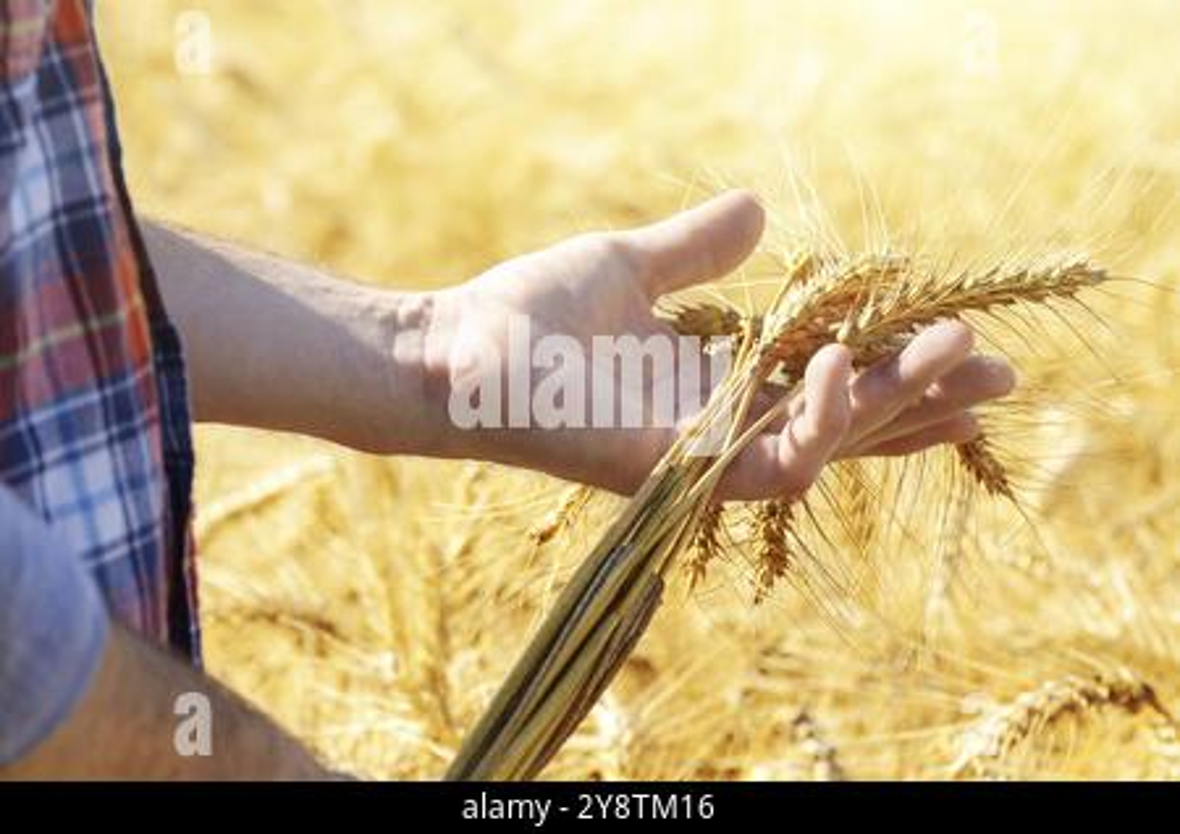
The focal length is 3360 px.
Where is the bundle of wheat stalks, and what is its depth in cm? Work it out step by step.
Position in the image: (701, 462)
Edge pixels: (449, 777), (1052, 258)
Apparent span = √((1052 − 449)² + (777 − 258)²) = 796 px
Real span ≈ 25.5 cm
Distance = focal length × real span / apparent span = 3360 × 25.5 / 796 = 107.6 cm
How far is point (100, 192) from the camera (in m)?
0.989
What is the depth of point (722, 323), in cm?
116.7
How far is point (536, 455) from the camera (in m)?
1.165
